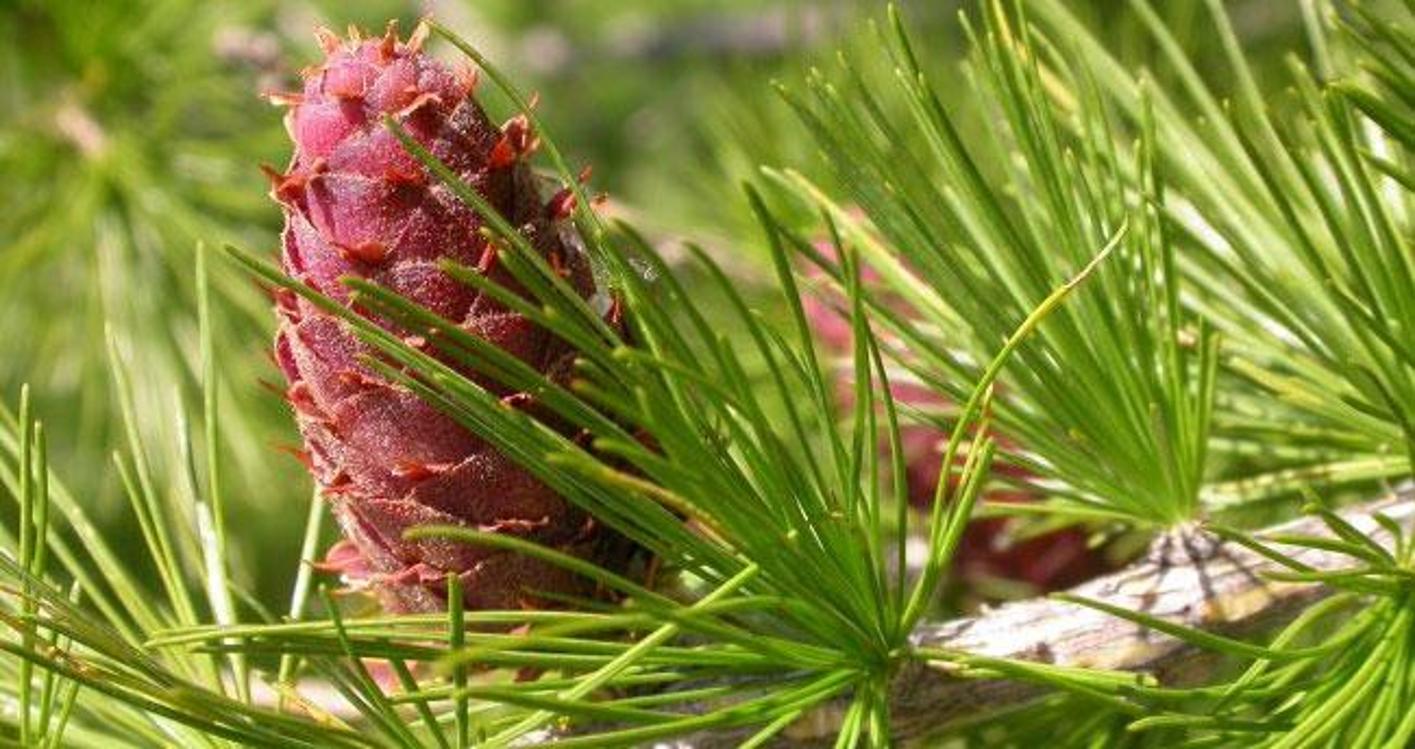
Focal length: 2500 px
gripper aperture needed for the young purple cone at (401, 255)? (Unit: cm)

about 2.0 cm

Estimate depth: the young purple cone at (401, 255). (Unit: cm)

about 15.5 cm

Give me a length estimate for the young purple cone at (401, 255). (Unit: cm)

about 3.6 cm

